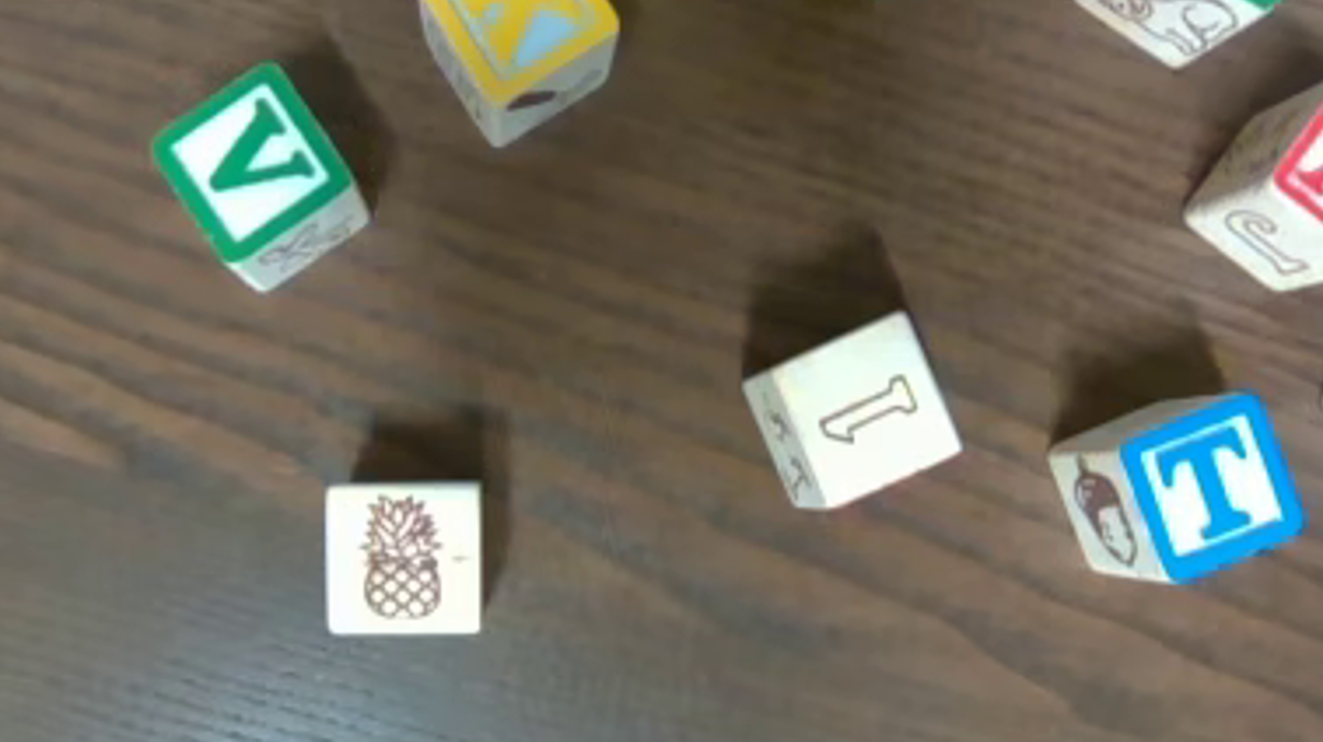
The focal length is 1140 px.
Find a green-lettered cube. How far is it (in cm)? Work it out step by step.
Position in the image: (260, 176)
Opposite edges: (207, 98), (314, 259)
Size in the image = √((314 - 207)² + (259 - 98)²) = 193 px
Physical size ≈ 3.7 cm
Depth = focal length · physical size / size in the image = 1140 · 3.7 / 193 = 21.9 cm
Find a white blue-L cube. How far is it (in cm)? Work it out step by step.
Position in the image: (1177, 491)
Opposite edges: (1146, 411), (1211, 573)
Size in the image = √((1211 - 1146)² + (573 - 411)²) = 175 px
Physical size ≈ 3.5 cm
Depth = focal length · physical size / size in the image = 1140 · 3.5 / 175 = 22.8 cm
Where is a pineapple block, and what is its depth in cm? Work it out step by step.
Position in the image: (400, 523)
Opposite edges: (327, 560), (481, 560)
Size in the image = 481 - 327 = 154 px
Physical size ≈ 3.0 cm
Depth = focal length · physical size / size in the image = 1140 · 3.0 / 154 = 22.2 cm
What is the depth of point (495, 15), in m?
0.221
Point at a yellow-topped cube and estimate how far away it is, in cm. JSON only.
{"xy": [516, 15], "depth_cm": 22.1}
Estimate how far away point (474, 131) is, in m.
0.253
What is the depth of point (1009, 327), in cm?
25.3
